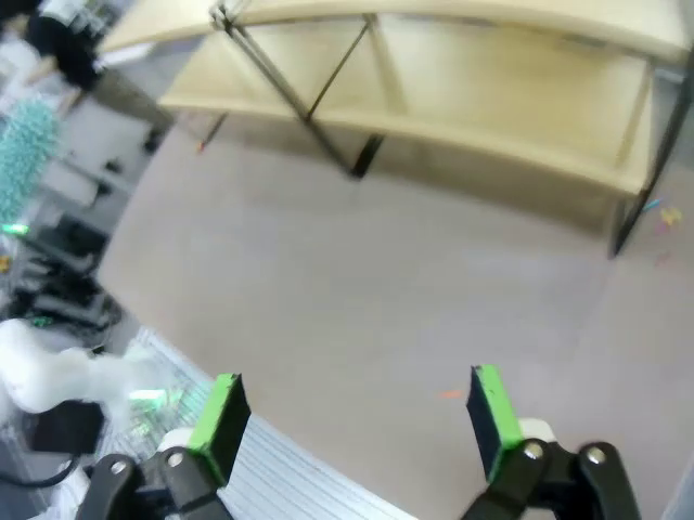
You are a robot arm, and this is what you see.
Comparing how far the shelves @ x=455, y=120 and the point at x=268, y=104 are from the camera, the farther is the point at x=268, y=104.
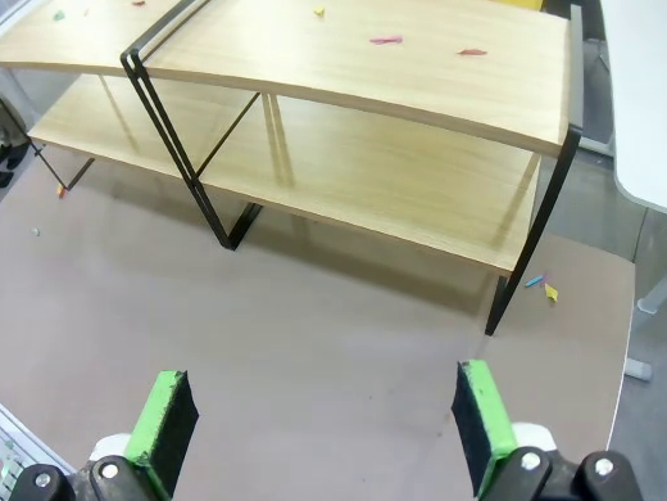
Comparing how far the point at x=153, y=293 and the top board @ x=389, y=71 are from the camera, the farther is the point at x=153, y=293.
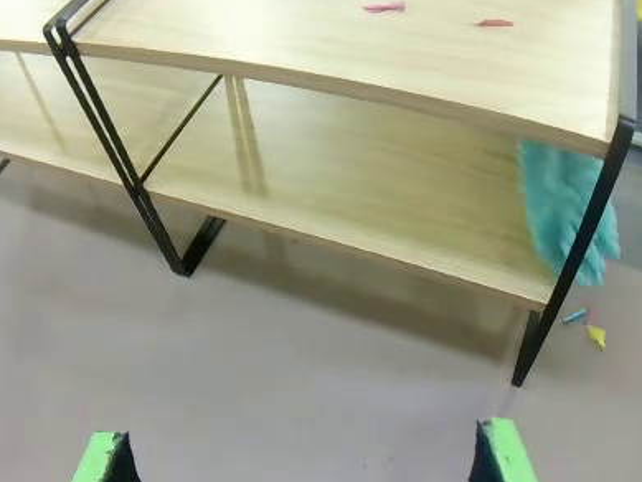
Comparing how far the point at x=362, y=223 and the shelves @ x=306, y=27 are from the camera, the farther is the point at x=362, y=223.
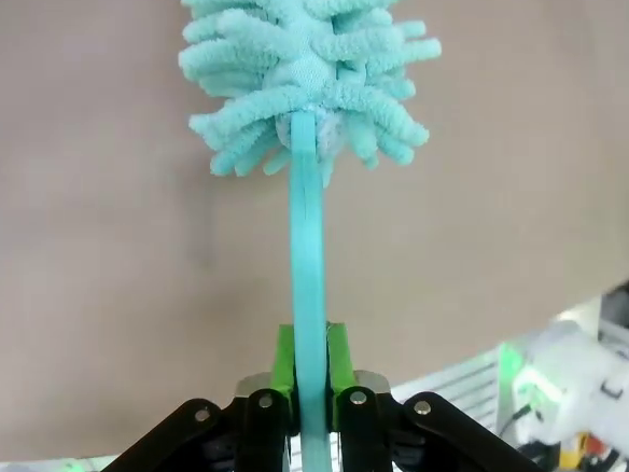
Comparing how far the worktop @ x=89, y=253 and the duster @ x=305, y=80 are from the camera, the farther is the worktop.
